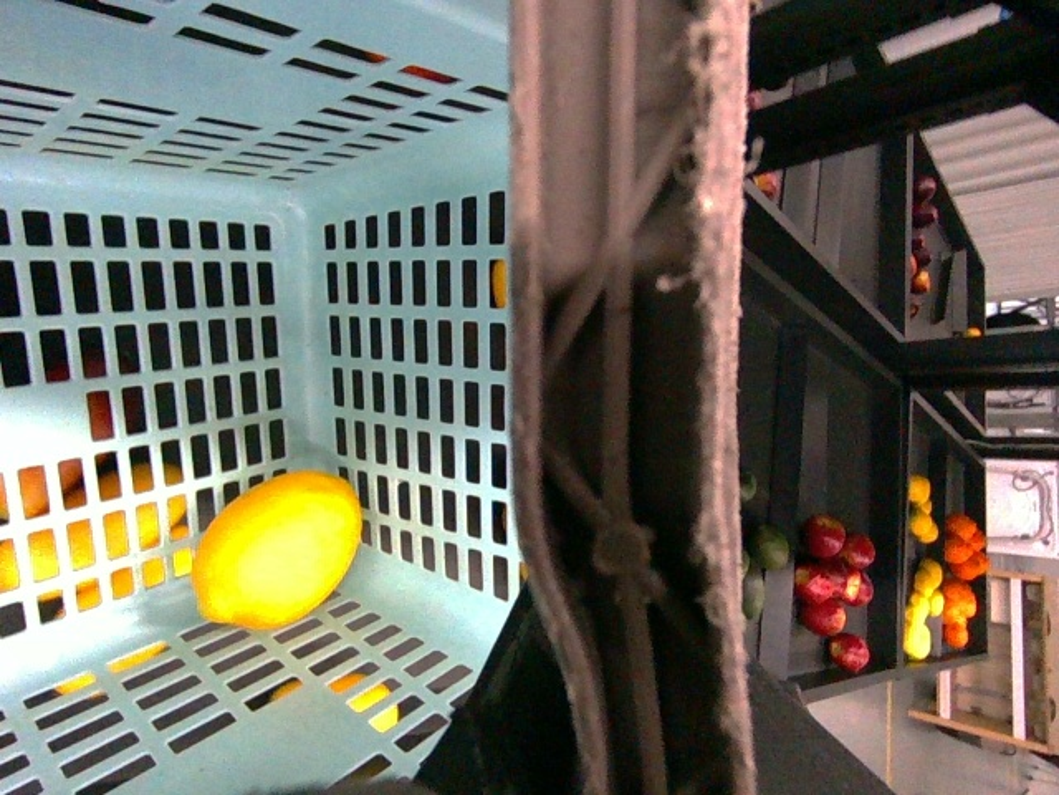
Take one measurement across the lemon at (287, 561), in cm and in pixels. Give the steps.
True size ≈ 6.3 cm
Edge pixels: (230, 503), (325, 599)
Size in the image = √((325 - 230)² + (599 - 503)²) = 135 px
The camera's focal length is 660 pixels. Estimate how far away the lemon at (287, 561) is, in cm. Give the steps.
Depth = focal length × true size / size in the image = 660 × 6.3 / 135 = 30.8 cm
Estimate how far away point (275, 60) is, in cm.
17.2
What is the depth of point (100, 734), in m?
0.24
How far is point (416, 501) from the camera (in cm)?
31.8
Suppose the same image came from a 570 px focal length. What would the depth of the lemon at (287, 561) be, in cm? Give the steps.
Depth = focal length × true size / size in the image = 570 × 6.3 / 135 = 26.6 cm
